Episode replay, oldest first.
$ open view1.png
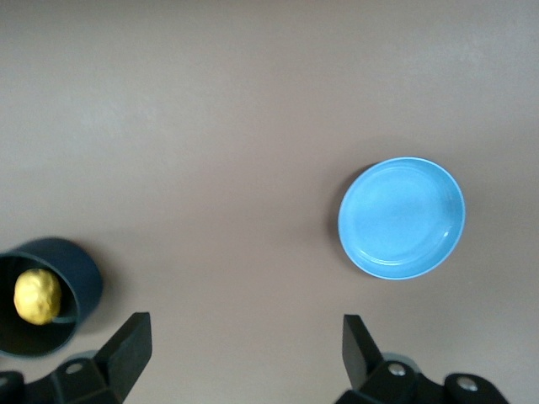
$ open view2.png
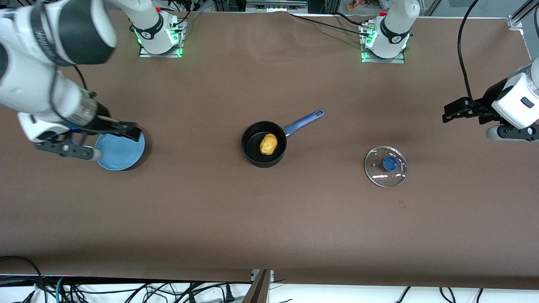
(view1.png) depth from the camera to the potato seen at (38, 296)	0.491 m
